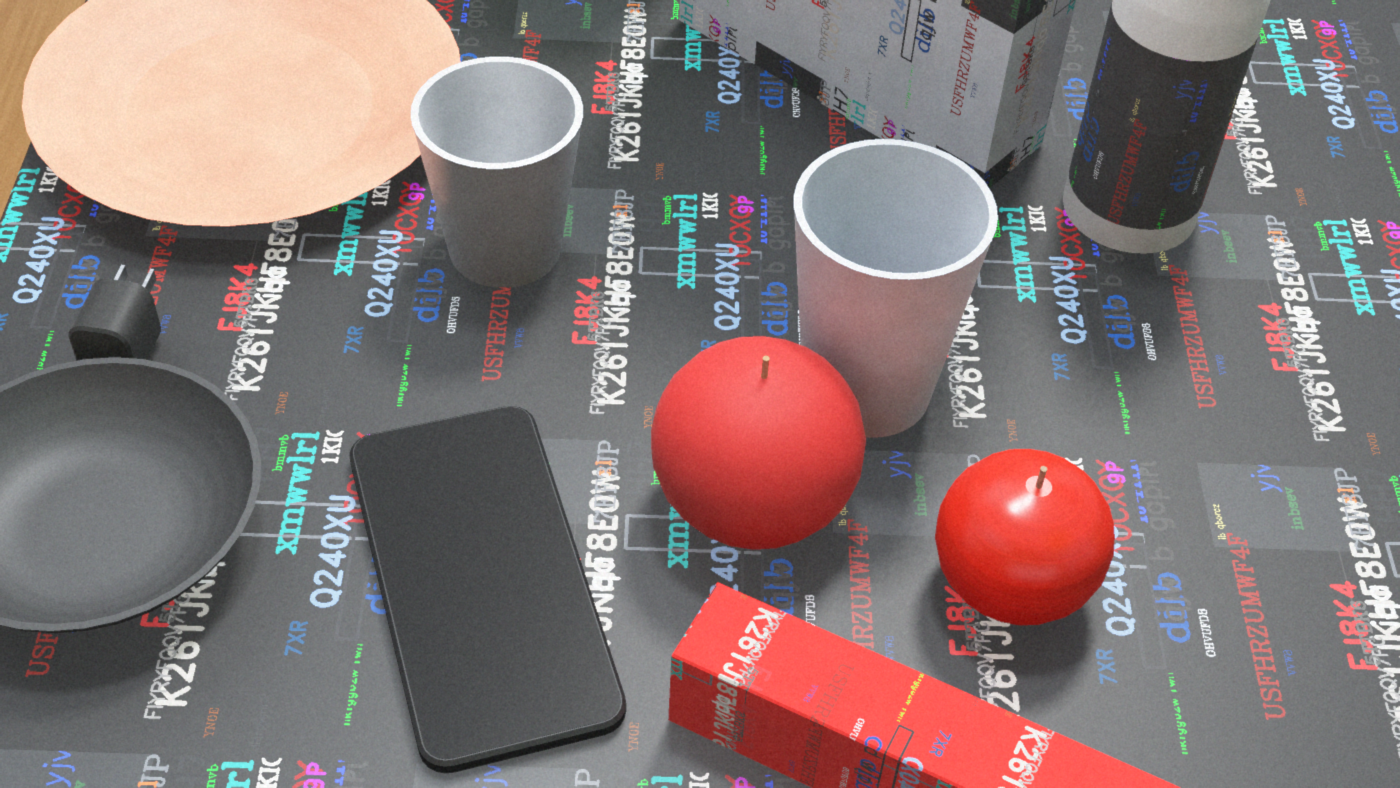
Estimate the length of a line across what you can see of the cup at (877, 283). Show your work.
True size: about 6.9 cm
Edges: (796, 252), (961, 315)
Apparent size = sqrt((961 - 796)^2 + (315 - 252)^2) = 177 px
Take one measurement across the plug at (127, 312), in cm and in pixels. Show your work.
True size: about 3.1 cm
Edges: (78, 313), (156, 312)
Apparent size = sqrt((156 - 78)^2 + (313 - 312)^2) = 78 px
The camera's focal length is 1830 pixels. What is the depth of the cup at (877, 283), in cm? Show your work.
Depth = focal length * true size / apparent size = 1830 * 6.9 / 177 = 71.3 cm
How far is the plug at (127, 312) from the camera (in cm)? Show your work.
Depth = focal length * true size / apparent size = 1830 * 3.1 / 78 = 72.7 cm
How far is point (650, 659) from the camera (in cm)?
68.6
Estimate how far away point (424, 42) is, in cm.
89.6
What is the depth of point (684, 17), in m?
0.936
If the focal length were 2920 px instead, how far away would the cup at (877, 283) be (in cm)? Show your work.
Depth = focal length * true size / apparent size = 2920 * 6.9 / 177 = 113.8 cm
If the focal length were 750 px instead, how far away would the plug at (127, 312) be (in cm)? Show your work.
Depth = focal length * true size / apparent size = 750 * 3.1 / 78 = 29.8 cm
